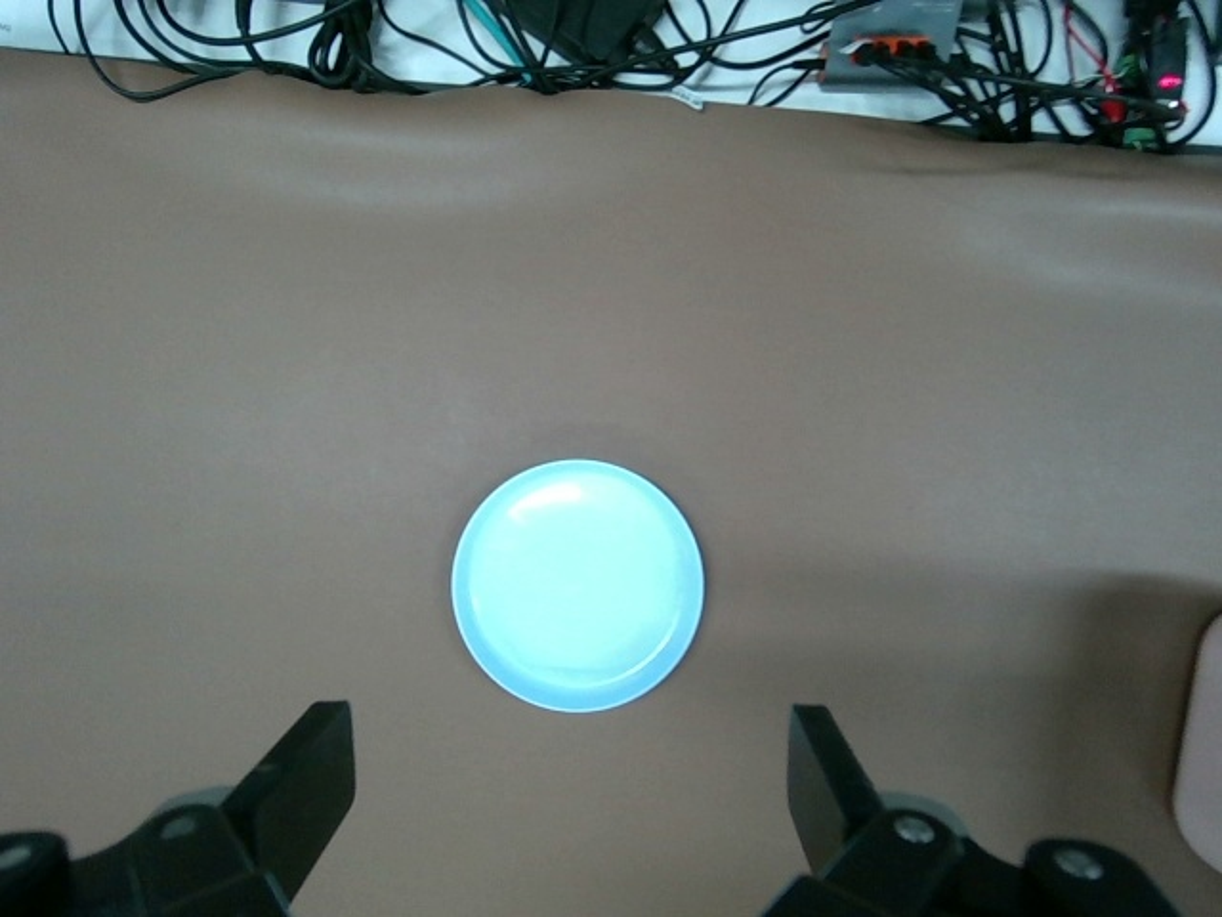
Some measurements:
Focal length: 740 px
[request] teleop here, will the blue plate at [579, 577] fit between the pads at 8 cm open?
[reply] nope
